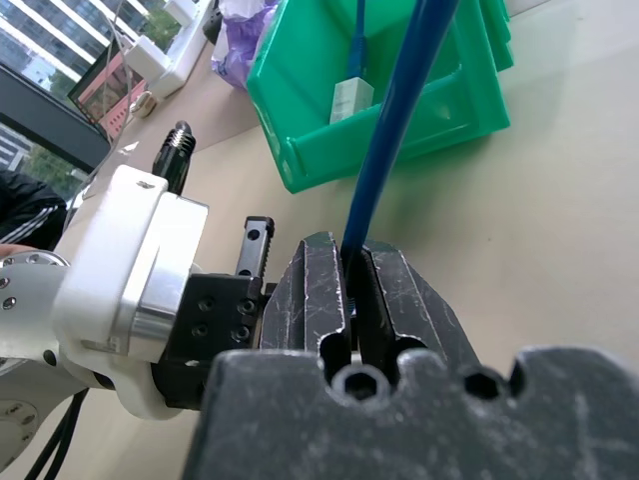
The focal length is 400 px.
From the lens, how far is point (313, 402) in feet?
0.152

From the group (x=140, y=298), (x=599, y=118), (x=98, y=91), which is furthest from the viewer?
(x=98, y=91)

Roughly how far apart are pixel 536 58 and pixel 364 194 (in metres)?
0.182

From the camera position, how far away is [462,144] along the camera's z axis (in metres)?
0.206

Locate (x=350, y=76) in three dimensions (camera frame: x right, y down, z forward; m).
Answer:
(0.024, -0.105, 0.255)

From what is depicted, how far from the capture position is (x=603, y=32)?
0.184 m

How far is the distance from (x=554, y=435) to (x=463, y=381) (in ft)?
0.039

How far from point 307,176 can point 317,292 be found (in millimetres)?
160

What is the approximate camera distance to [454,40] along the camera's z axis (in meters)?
0.162

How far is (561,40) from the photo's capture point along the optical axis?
0.198 metres

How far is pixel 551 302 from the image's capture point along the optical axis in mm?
142

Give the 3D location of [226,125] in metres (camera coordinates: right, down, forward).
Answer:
(-0.090, -0.116, 0.404)

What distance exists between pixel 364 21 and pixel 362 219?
0.230 meters

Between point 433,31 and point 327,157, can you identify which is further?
point 327,157

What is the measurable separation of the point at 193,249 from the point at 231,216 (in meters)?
0.202

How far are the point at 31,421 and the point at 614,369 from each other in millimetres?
224

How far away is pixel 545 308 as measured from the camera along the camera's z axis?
5.60 inches

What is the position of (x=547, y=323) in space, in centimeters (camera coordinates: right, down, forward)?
(8.3, 3.0, 13.9)

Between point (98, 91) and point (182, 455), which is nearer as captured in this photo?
point (182, 455)

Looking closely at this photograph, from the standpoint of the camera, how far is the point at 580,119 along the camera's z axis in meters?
0.171

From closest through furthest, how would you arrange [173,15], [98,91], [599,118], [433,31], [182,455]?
[433,31], [599,118], [182,455], [173,15], [98,91]

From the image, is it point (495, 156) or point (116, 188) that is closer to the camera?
point (116, 188)

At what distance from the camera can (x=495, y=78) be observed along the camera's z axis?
160 mm
